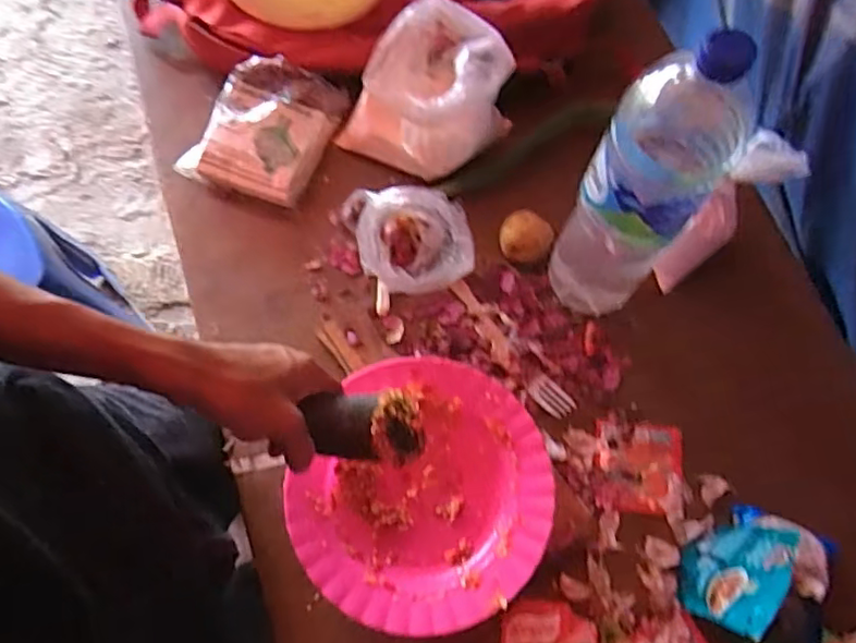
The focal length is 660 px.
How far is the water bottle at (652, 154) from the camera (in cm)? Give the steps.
Endpoints: (734, 28), (576, 312)
Actual span ≈ 25.6 cm
Span in the image = √((734 − 576)² + (312 − 28)²) = 325 px
Depth = focal length × actual span ÷ span in the image = 660 × 25.6 ÷ 325 = 52.0 cm
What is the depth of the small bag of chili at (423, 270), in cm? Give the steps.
Endpoints: (344, 223), (468, 223)
Actual span ≈ 11.6 cm
Span in the image = 468 − 344 = 124 px
Depth = focal length × actual span ÷ span in the image = 660 × 11.6 ÷ 124 = 61.7 cm
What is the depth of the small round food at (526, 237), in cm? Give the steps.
Endpoints: (498, 237), (554, 237)
Actual span ≈ 5.6 cm
Span in the image = 554 − 498 = 56 px
Depth = focal length × actual span ÷ span in the image = 660 × 5.6 ÷ 56 = 66.0 cm
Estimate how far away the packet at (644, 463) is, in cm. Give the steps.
Endpoints: (640, 423), (639, 513)
Actual span ≈ 8.2 cm
Span in the image = √((640 − 639)² + (513 − 423)²) = 90 px
Depth = focal length × actual span ÷ span in the image = 660 × 8.2 ÷ 90 = 60.1 cm
